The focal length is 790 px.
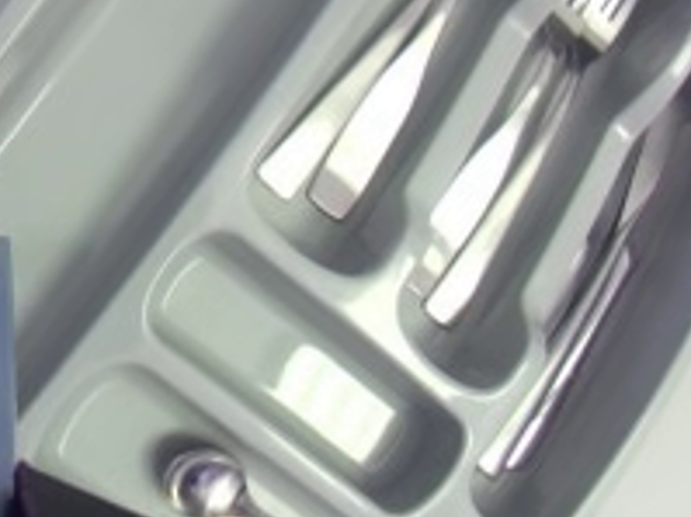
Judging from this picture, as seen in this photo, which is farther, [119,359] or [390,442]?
[390,442]

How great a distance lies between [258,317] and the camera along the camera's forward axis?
0.935ft

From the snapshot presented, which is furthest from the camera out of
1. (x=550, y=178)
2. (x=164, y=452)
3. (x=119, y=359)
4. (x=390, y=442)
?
(x=550, y=178)

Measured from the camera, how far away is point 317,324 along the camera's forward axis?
11.15 inches

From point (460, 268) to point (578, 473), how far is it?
0.096 meters

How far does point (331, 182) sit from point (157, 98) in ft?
0.238

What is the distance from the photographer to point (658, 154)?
14.15 inches

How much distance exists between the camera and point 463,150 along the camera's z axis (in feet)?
0.988

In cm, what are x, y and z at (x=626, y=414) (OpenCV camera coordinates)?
(12.1, 6.0, 30.9)

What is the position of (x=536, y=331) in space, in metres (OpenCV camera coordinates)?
(0.074, 0.026, 0.293)

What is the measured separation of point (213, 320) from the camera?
0.280 metres

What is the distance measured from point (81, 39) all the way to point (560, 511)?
26.0cm

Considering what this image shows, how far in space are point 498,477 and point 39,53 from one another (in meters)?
0.248

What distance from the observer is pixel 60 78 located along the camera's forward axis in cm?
26.9

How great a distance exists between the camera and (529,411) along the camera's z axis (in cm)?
33.3

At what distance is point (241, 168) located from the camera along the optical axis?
0.246m

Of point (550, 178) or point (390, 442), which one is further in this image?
point (550, 178)

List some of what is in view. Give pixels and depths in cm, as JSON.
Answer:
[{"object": "knife", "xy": [598, 289], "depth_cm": 34.5}, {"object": "fork", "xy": [564, 43], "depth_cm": 34.0}]
